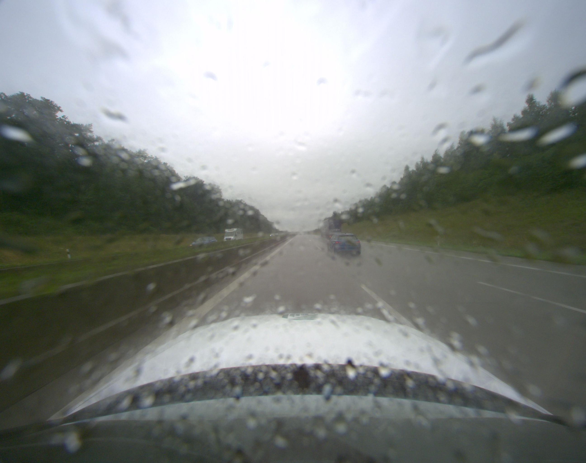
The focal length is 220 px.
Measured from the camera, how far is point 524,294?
5.12 m

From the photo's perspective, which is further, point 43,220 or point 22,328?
point 43,220

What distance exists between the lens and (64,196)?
41.5 meters

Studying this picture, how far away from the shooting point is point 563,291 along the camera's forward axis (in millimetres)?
5389

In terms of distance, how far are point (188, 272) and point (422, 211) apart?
48.3 meters

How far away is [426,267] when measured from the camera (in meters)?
9.13

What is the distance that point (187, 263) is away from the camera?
5.40 meters

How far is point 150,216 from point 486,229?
64759 millimetres

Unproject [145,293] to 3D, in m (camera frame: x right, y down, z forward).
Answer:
(-2.66, 1.10, 3.85)

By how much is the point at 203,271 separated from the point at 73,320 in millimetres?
3470

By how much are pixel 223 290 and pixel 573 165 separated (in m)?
29.9

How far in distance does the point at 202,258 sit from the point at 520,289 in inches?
325

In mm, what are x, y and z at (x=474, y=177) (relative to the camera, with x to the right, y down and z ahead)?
(27107, -7920, 33514)

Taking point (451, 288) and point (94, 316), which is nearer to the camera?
point (94, 316)

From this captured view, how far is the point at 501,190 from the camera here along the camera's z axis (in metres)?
27.4

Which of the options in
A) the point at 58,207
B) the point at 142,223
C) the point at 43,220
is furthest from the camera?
the point at 142,223

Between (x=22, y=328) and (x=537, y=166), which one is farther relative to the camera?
(x=537, y=166)

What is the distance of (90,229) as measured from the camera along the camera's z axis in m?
40.1

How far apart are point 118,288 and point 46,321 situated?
3.15 feet

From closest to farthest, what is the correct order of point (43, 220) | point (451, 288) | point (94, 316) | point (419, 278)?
point (94, 316)
point (451, 288)
point (419, 278)
point (43, 220)

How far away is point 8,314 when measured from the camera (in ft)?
6.82

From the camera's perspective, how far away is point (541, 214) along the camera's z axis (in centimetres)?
1868

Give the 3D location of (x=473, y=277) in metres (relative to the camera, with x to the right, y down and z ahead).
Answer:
(5.55, 1.48, 6.89)
